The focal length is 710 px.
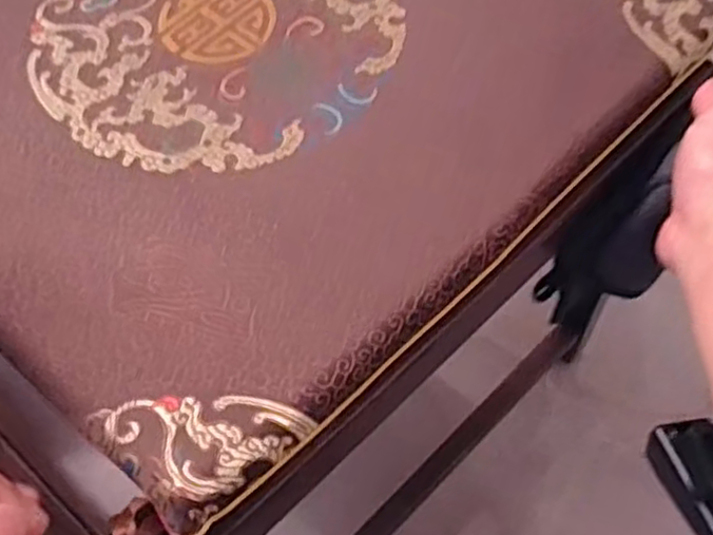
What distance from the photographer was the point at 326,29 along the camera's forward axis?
0.447 m

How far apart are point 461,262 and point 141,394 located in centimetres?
16.7

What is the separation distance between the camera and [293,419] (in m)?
0.323

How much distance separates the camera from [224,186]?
0.395 m

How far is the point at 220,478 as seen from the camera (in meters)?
0.310

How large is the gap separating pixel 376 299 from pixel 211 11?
0.230 m

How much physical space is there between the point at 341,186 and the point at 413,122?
59mm

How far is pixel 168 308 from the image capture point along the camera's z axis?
1.176ft

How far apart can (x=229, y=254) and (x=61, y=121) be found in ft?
0.462

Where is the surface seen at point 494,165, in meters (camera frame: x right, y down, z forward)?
(0.076, -0.054, 0.388)

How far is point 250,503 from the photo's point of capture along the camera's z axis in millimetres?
329

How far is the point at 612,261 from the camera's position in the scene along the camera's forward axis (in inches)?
18.15

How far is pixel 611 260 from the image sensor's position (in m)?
0.461

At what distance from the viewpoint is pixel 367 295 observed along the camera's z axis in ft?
1.155

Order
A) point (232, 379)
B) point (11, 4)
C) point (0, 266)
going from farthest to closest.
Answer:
point (11, 4), point (0, 266), point (232, 379)

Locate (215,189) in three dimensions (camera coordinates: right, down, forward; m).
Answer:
(-0.075, -0.041, 0.394)

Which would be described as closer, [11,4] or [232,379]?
[232,379]

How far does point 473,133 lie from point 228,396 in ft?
0.649

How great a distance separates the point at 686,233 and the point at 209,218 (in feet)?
0.817

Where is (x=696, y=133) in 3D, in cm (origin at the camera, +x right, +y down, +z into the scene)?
(18.1, -7.0, 37.3)

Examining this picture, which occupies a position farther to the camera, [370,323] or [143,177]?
[143,177]

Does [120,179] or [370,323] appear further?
[120,179]

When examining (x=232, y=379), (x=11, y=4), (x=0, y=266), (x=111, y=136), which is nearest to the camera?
(x=232, y=379)
